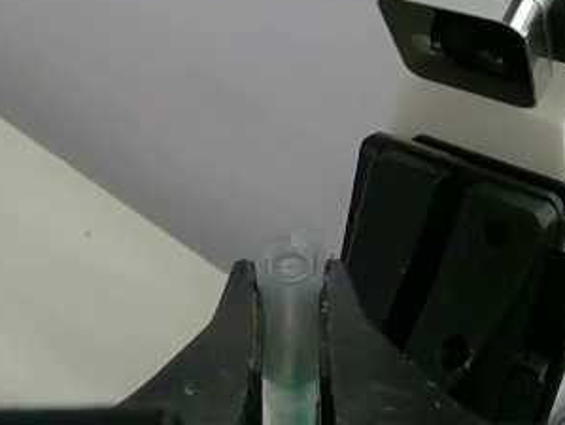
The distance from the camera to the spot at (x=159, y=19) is 766 millimetres.
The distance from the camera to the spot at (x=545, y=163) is 199 millimetres.
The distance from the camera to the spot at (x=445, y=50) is 192 millimetres.
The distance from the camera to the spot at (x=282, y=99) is 777 millimetres.
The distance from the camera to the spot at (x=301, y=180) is 807 millimetres.
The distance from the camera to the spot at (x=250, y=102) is 784 millimetres.
